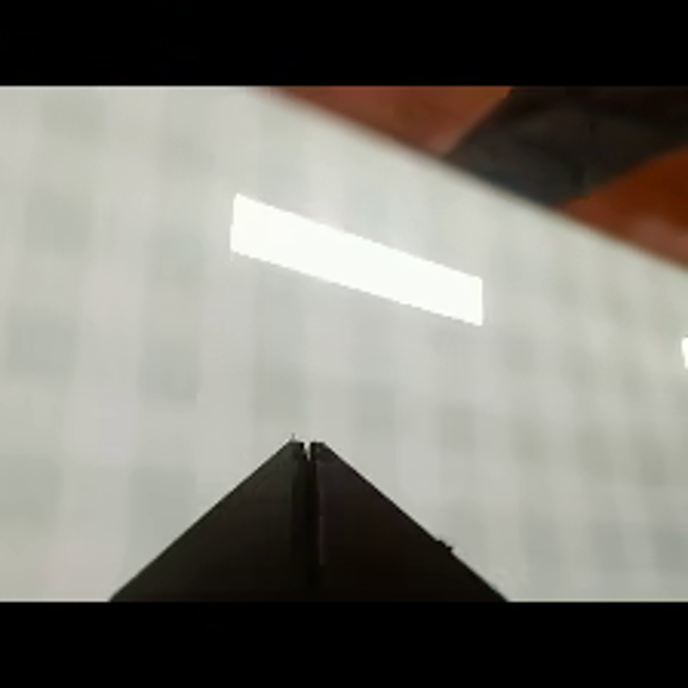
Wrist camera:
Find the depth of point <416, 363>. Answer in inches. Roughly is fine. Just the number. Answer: 22
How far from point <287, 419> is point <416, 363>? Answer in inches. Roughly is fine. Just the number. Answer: 5
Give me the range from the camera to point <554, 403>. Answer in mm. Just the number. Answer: 610
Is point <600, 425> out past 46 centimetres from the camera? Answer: yes
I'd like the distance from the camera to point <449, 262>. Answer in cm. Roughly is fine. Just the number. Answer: 60
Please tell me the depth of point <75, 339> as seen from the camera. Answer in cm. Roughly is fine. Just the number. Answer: 42
